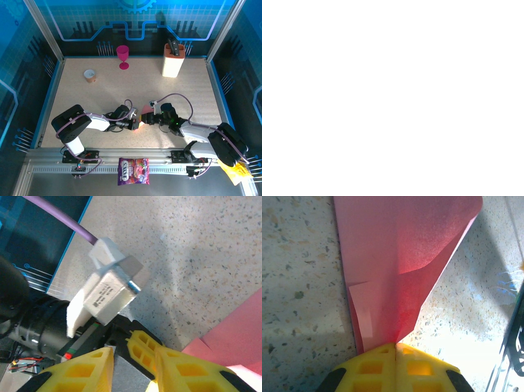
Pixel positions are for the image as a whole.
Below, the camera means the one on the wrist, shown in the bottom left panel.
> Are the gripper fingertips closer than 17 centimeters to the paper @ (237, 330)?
yes
